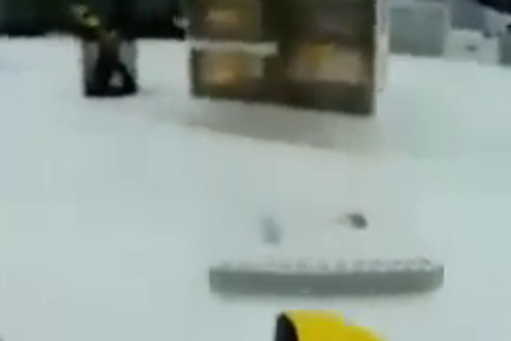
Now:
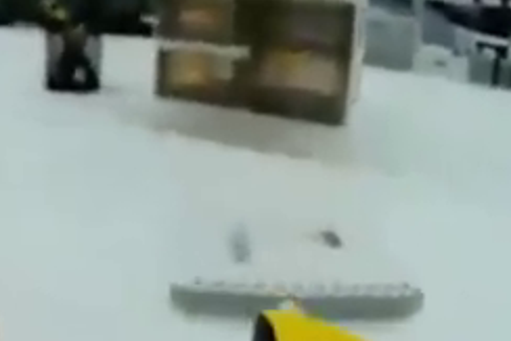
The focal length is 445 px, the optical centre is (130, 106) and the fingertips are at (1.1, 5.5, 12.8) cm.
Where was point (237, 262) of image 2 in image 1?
[267, 244]
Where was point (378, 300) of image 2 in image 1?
[399, 274]
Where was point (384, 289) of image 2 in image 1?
[405, 265]
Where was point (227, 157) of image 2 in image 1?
[258, 151]
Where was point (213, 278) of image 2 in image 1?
[241, 260]
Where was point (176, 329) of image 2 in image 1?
[212, 308]
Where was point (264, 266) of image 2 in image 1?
[292, 248]
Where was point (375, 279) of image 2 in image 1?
[398, 255]
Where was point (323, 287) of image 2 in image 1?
[347, 265]
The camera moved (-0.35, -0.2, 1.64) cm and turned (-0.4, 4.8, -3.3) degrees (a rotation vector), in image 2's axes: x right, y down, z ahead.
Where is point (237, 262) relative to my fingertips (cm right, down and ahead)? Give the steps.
Match in image 1: (267, 244)
Lens distortion: too large to triangulate
Depth by eye: about 18.8 cm
Right of the camera: about 4.8 cm
Down from the camera: about 7.0 cm
From the fingertips = (right, down, depth) - fingertips = (4.8, 7.0, 18.8) - (1.1, 5.5, 12.8) = (3.7, 1.5, 6.0) cm
Would the fingertips close on that exact spot? no
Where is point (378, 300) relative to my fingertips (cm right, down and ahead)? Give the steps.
Match in image 1: (399, 274)
Lens distortion: too large to triangulate
Depth by eye: about 15.1 cm
Right of the camera: about 10.3 cm
Down from the camera: about 8.0 cm
From the fingertips = (right, down, depth) - fingertips = (10.3, 8.0, 15.1) - (1.1, 5.5, 12.8) = (9.2, 2.5, 2.3) cm
Would the fingertips close on that exact spot? no
